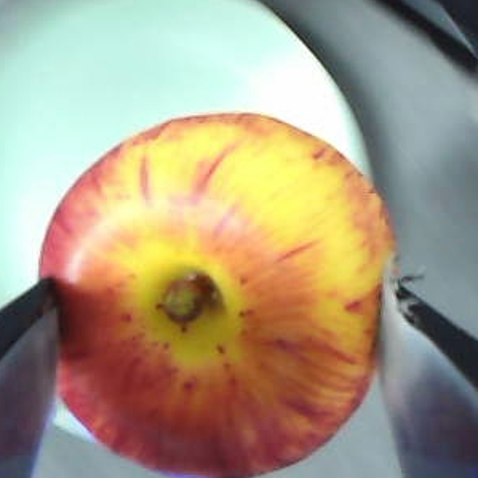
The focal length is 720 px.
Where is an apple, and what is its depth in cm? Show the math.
Pixel: (218, 253)
Endpoints: (179, 471), (242, 114)
Apparent size = √((242 - 179)² + (471 - 114)²) = 363 px
Real size ≈ 6.2 cm
Distance from the camera = focal length · real size / apparent size = 720 · 6.2 / 363 = 12.3 cm
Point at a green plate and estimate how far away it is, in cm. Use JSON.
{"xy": [122, 48], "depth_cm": 34.9}
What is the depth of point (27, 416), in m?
0.110
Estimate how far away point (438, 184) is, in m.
0.310
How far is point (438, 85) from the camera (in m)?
0.317
